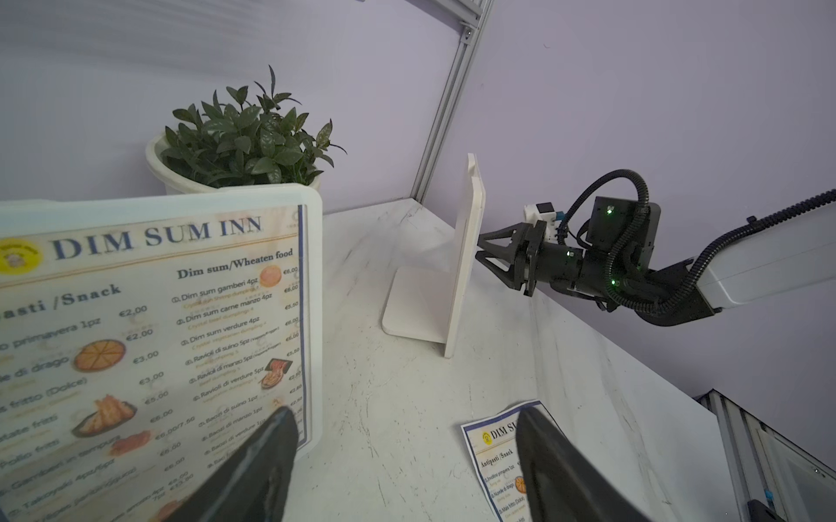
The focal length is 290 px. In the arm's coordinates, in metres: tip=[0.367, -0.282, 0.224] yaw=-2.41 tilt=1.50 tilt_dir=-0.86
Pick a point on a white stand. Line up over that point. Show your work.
White stand: at (422, 312)
Spot straight below the gripper: below the picture
Offset right in the picture ≈ 0.078 m
Offset up in the picture ≈ 0.287 m
Picture right, in the arm's axes = (cos(yaw), sin(yaw)) = (cos(-2.41), sin(-2.41)) = (-0.744, -0.668)
Picture up, in the arm's axes = (-sin(yaw), cos(yaw)) = (0.668, -0.744)
Move = offset right · picture right + offset up · picture up = 0.078 · (-0.744, -0.668) + 0.287 · (0.668, -0.744) = (0.134, -0.266) m
Target = tip + move = (0.367, -0.282) + (0.134, -0.266) = (0.501, -0.548) m
Distance to move = √(0.134² + (-0.266)²) = 0.298 m
Lined up to begin with (within 0.02 m)? 0.298 ≥ 0.02, so no
